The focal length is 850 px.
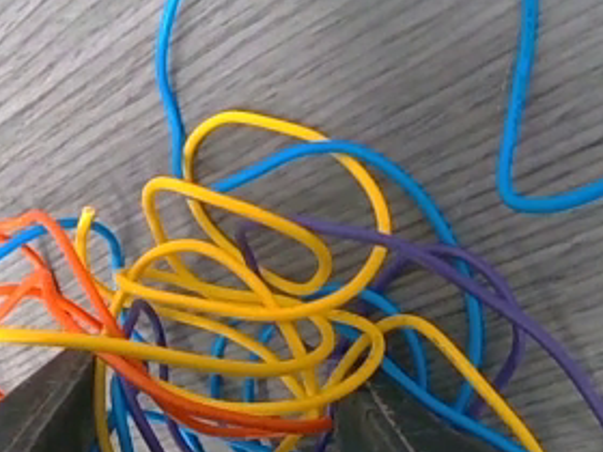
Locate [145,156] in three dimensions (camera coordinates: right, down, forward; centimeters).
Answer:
(-3.0, -1.3, 15.8)

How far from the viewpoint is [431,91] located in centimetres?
13.4

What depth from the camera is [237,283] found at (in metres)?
0.153

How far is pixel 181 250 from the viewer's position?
0.148m

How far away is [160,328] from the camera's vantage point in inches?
6.28

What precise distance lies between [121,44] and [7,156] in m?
0.038

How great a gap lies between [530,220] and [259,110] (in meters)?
0.048

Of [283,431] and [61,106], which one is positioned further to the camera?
[61,106]

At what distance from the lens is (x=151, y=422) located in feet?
0.555

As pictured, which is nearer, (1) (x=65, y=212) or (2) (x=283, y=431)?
(2) (x=283, y=431)

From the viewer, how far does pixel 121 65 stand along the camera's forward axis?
0.155 metres

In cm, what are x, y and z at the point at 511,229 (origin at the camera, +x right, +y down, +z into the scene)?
(3.2, 0.1, 13.4)

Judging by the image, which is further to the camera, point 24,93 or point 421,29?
point 24,93

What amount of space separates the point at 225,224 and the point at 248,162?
1.3cm

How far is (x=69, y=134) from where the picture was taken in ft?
0.538

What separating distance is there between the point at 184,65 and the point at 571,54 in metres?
0.065

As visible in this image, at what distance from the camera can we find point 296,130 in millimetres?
143

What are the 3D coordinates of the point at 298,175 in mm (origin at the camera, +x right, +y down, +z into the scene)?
(-1, -9, 146)

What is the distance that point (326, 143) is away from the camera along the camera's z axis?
14.2cm

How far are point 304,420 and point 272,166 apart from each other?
44 mm

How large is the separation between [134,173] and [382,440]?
79mm
